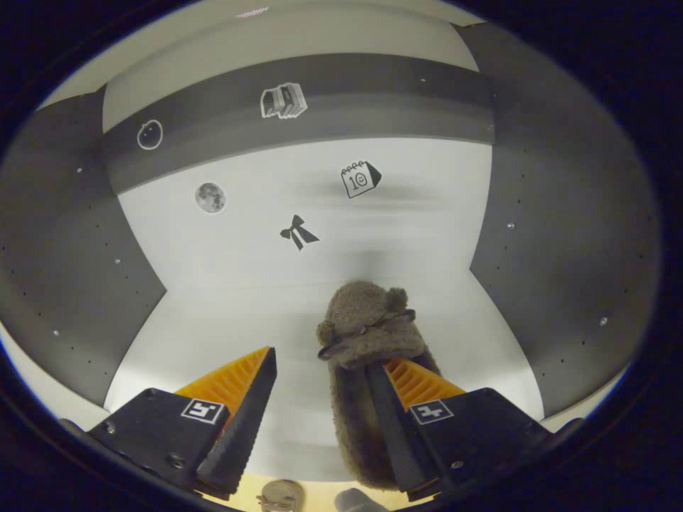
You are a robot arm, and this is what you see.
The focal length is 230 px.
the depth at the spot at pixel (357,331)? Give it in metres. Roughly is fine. About 0.15 m.
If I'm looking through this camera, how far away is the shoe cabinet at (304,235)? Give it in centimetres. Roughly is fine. About 27 cm.
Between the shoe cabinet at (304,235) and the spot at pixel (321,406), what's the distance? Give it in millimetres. About 215 mm.
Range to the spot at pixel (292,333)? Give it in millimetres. About 243 mm.
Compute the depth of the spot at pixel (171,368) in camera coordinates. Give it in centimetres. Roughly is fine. About 18 cm.
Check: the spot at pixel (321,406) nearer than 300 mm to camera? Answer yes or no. Yes.
